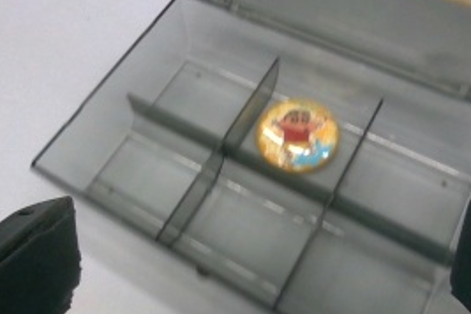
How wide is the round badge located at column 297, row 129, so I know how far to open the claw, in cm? 4.4 cm
